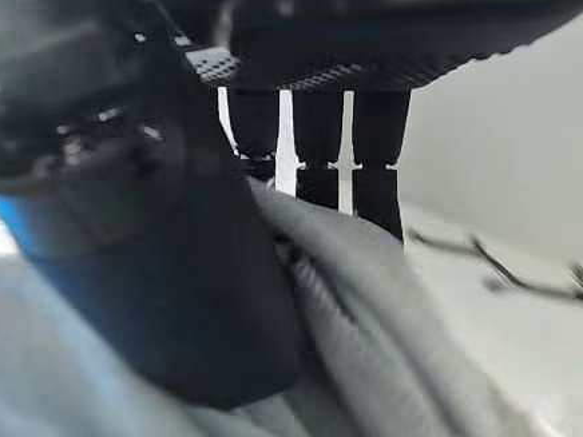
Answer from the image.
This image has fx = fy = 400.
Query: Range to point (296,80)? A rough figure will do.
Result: 3 in
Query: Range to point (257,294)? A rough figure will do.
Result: 3 in
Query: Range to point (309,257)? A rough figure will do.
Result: 3 in
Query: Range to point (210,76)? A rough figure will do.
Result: 3 in
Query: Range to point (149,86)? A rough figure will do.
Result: 2 in
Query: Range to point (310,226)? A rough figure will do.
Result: 3 in
